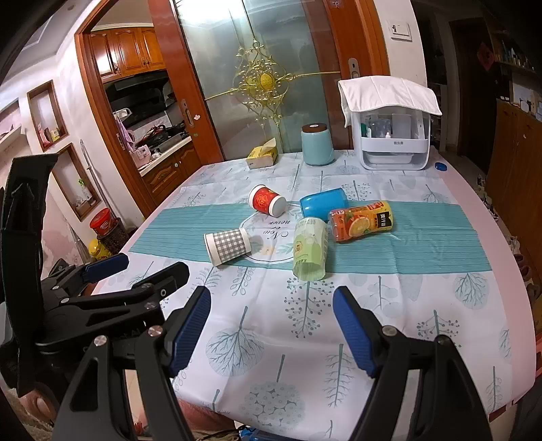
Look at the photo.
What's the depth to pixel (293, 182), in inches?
24.8 in.
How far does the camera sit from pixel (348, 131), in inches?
29.7 in.
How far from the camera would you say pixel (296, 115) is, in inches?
29.9 in.
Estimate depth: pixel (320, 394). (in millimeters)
209 mm.
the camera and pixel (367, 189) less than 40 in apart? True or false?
True.
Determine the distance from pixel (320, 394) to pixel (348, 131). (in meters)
0.881 m.
